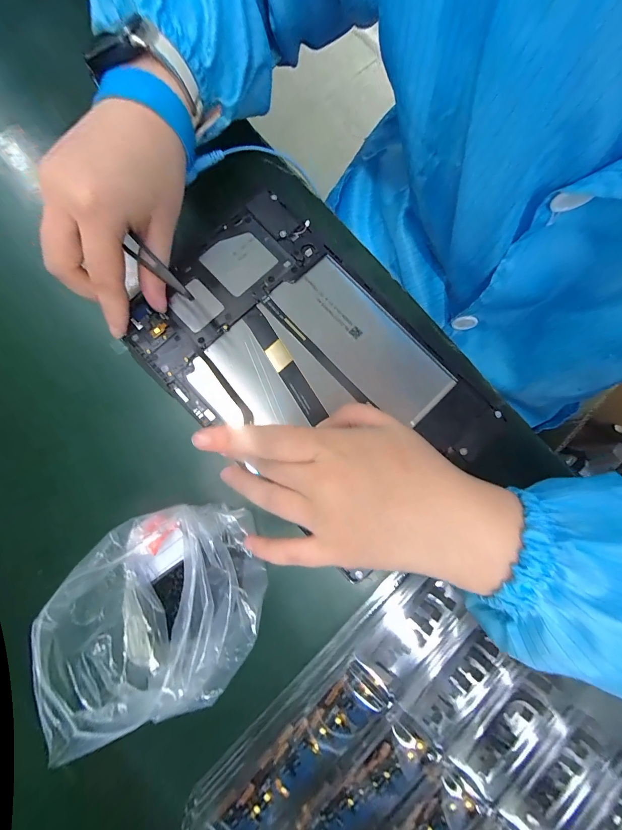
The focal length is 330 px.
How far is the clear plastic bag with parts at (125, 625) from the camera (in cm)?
20.0
